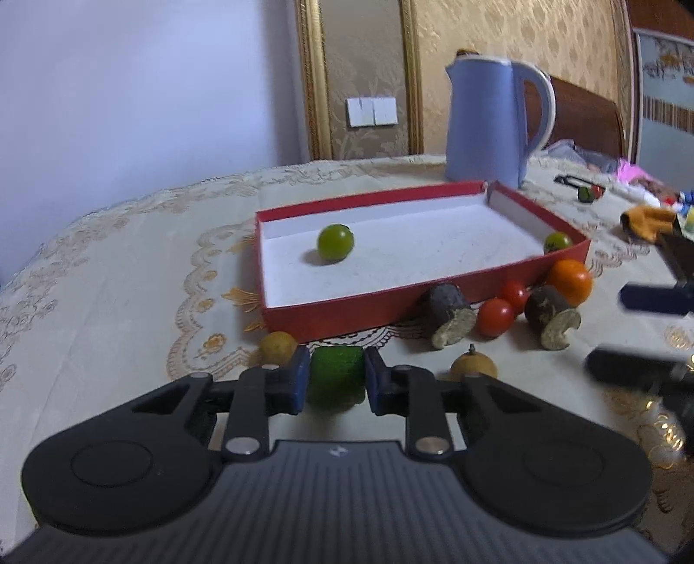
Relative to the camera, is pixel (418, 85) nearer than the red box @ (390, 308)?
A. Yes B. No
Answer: B
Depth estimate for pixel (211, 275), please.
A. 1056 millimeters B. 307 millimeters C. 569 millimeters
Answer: B
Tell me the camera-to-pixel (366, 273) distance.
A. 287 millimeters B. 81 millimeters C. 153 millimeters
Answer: A
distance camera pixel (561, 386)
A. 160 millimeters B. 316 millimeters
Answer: A
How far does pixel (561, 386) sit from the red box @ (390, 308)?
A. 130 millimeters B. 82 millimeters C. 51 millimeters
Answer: A
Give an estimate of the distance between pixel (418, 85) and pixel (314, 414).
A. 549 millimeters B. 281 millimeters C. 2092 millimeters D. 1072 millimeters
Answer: D
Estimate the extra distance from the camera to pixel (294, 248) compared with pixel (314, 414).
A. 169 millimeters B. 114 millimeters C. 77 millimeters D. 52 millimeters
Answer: A
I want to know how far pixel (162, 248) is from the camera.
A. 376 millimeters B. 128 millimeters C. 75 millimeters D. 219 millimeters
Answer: A
